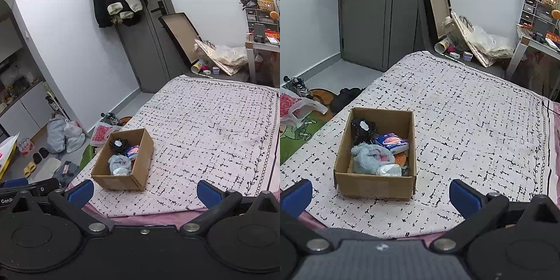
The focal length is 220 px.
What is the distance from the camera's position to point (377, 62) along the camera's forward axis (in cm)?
176.3

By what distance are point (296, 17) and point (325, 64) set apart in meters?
0.546

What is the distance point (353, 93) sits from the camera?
1379 millimetres

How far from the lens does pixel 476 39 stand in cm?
106.8

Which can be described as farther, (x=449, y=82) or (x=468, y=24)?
(x=468, y=24)

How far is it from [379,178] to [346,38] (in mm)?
1742

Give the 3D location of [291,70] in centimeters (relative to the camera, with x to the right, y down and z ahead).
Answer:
(-94.8, -52.6, 136.3)

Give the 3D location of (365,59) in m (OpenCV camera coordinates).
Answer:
(-0.469, -0.718, 1.781)

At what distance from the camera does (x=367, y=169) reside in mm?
431

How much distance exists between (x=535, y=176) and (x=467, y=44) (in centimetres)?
79.9

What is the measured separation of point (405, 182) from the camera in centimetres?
40.3

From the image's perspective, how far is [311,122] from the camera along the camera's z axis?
1188 mm

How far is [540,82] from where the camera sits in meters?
1.154

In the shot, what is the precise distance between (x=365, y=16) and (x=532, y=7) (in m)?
1.269

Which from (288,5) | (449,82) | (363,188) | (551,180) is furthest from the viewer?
(288,5)

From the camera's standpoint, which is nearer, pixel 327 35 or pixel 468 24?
pixel 468 24

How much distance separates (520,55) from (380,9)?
3.635 ft

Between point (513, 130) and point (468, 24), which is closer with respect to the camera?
point (513, 130)

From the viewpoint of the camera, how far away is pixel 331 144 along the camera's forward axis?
1.745 feet

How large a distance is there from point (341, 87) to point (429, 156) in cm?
121.9

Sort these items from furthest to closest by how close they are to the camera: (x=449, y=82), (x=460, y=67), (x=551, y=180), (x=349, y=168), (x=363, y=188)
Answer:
(x=460, y=67), (x=449, y=82), (x=551, y=180), (x=349, y=168), (x=363, y=188)

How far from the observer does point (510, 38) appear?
1.191 m

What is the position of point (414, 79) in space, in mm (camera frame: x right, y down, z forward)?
(-15, -232, 818)
